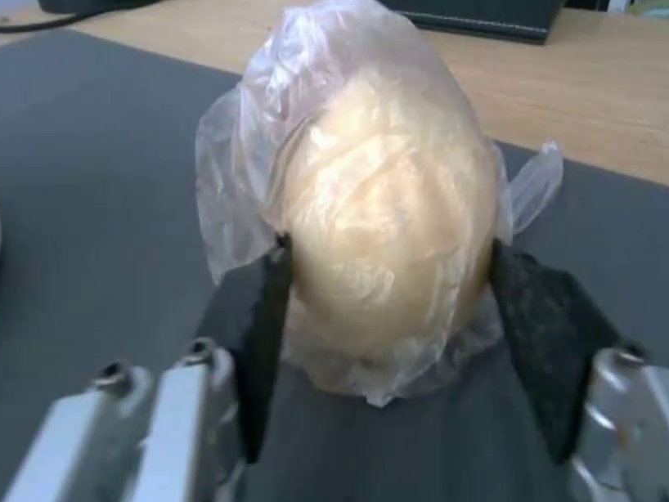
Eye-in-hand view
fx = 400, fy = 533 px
From the viewpoint of this photo, the spot at <534, 484> is 98 mm away.
From the viewpoint of this photo, the spot at <599, 39> is 303 mm away.
From the viewpoint of this photo, the spot at <489, 228> is 114 mm away.
From the viewpoint of this photo, the spot at <491, 122> is 232 mm away.
From the viewpoint of this photo, the spot at <228, 40> is 352 mm away.
From the viewpoint of this photo, the spot at <145, 354> is 134 mm away.
